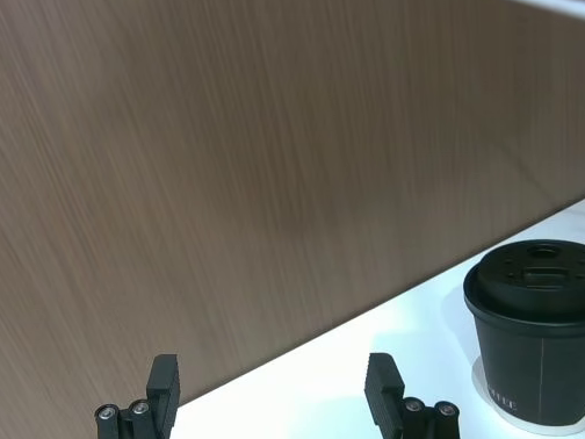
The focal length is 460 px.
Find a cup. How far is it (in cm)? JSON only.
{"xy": [548, 301], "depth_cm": 24.5}
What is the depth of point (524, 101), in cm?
48.6
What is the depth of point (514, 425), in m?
0.30
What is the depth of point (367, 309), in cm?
48.1
